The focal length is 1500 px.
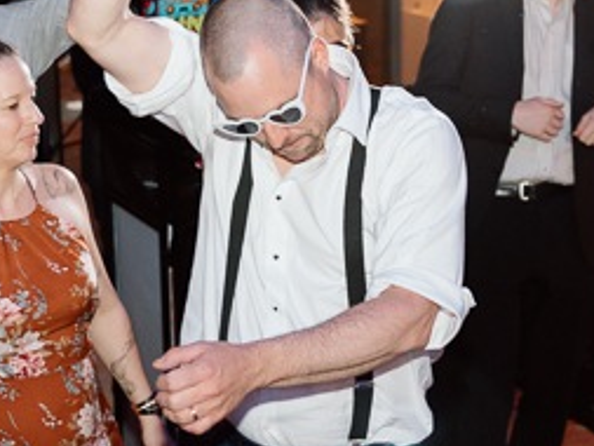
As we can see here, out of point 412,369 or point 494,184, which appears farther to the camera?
point 494,184

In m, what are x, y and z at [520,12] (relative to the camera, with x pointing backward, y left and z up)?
(-3.77, -0.57, 0.53)

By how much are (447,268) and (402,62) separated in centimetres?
697

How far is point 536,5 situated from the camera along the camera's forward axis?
3.82 m

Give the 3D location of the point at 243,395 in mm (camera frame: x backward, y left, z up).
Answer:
(-2152, 76, -246)

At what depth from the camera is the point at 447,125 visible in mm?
2510

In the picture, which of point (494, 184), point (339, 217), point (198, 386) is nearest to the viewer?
point (198, 386)

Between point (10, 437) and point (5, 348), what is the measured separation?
0.16 metres

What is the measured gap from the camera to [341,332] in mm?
2282

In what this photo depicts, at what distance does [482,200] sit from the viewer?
3690 mm

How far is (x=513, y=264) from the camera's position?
3.67 m

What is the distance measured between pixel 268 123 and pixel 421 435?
0.65m

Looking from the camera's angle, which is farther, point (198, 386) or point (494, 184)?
point (494, 184)

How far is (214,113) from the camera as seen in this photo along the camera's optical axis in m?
2.58

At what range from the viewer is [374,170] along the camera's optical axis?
244 cm

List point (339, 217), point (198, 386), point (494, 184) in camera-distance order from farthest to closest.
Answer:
point (494, 184), point (339, 217), point (198, 386)

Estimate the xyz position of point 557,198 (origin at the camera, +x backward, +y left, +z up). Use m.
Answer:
(-3.70, -0.65, 0.06)

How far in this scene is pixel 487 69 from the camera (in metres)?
3.77

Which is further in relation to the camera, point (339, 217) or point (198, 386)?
point (339, 217)

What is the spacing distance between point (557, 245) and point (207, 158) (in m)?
1.35

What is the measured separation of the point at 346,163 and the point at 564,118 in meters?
1.35

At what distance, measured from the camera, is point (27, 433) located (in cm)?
279

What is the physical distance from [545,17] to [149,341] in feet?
4.68
